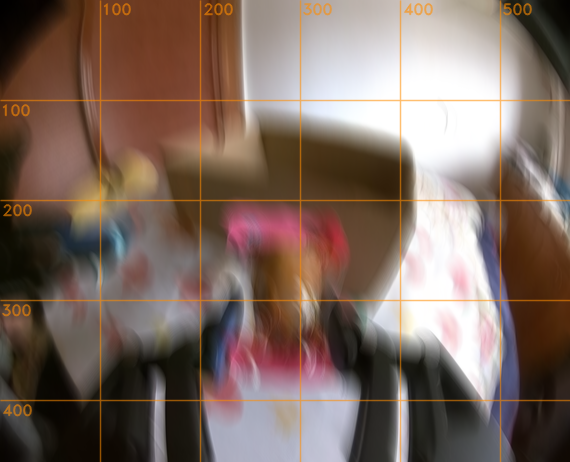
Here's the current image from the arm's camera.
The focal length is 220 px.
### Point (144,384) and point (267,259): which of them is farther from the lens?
Looks like point (267,259).

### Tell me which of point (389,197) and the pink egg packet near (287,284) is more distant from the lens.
I think point (389,197).

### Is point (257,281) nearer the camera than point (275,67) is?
Yes

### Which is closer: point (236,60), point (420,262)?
That's point (420,262).

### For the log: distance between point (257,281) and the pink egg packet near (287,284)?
Roughly 0.016 m in a straight line.

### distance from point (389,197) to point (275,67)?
Just about 1.912 m.

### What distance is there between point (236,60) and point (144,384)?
They're about 2.260 m apart.

